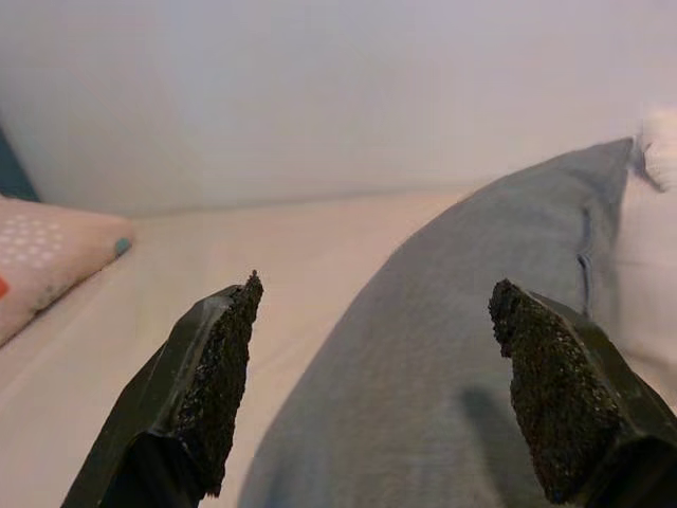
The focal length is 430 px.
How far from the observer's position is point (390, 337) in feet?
0.70

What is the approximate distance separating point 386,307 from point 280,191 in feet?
2.31

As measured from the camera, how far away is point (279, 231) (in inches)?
31.26

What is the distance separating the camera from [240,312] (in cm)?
10.0

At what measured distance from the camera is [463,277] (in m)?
0.21

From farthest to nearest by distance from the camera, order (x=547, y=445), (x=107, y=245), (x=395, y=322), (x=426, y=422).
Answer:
(x=107, y=245) → (x=395, y=322) → (x=426, y=422) → (x=547, y=445)

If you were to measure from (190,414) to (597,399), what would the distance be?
68 millimetres

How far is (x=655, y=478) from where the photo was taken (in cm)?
6.7

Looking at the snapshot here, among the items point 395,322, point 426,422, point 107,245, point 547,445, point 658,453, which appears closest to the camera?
point 658,453

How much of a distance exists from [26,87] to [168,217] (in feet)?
1.28

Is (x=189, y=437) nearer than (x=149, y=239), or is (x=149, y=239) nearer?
(x=189, y=437)

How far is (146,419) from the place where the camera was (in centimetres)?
6.8

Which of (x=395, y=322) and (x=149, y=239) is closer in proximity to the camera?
(x=395, y=322)

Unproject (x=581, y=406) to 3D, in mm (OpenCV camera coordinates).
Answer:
(42, 28, 74)

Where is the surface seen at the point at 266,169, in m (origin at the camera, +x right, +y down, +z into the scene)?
(-0.146, -0.160, 0.882)

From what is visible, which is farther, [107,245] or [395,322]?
[107,245]

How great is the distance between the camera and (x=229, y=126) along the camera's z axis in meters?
0.86

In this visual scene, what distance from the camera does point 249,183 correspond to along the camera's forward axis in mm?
906

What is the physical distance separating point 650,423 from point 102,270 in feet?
2.92

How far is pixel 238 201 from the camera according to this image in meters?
0.93

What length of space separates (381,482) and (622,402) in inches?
4.81

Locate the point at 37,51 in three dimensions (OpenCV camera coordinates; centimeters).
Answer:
(-60.4, -39.6, 86.8)

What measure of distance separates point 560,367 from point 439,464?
0.335ft
